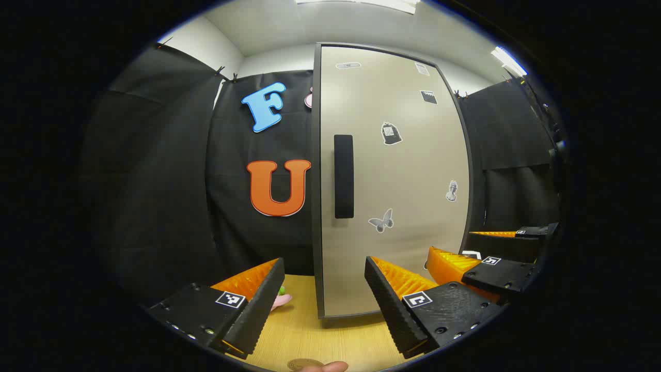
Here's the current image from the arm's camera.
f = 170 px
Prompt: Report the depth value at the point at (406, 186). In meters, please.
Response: 0.278 meters

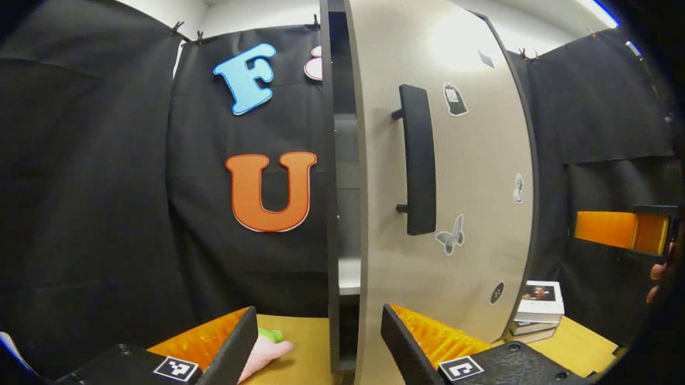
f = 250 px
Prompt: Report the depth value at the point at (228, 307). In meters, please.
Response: 0.728 meters

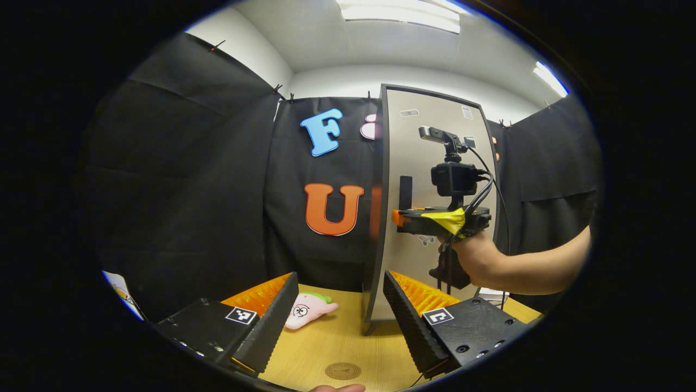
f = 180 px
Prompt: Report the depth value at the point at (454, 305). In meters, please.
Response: 0.067 meters

